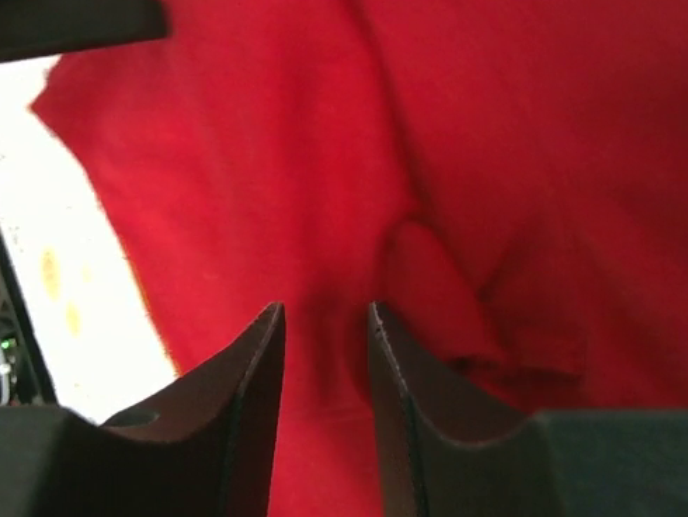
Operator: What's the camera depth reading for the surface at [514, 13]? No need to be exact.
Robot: approximately 126 millimetres
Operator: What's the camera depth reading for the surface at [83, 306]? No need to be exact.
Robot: approximately 327 millimetres
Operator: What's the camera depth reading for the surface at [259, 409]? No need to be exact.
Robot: approximately 93 millimetres
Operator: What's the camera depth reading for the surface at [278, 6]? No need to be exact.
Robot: approximately 171 millimetres
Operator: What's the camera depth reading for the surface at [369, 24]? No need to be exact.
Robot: approximately 157 millimetres
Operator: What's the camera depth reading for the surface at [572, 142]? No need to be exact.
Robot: approximately 123 millimetres
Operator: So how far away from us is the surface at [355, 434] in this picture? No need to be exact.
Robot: approximately 168 millimetres
